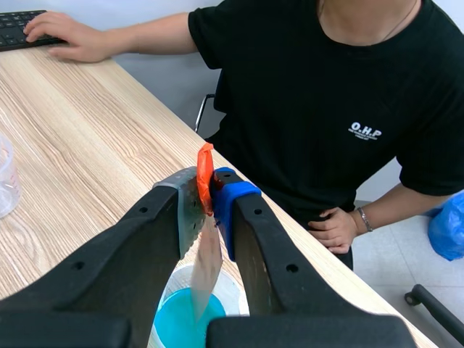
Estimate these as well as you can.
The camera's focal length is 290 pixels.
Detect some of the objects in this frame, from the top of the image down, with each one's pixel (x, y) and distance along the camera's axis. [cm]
- black t-shirt: [311, 117]; 51.6 cm
- clear plastic cup: [10, 188]; 33.5 cm
- blue plastic bag: [446, 230]; 137.1 cm
- chair: [419, 294]; 115.2 cm

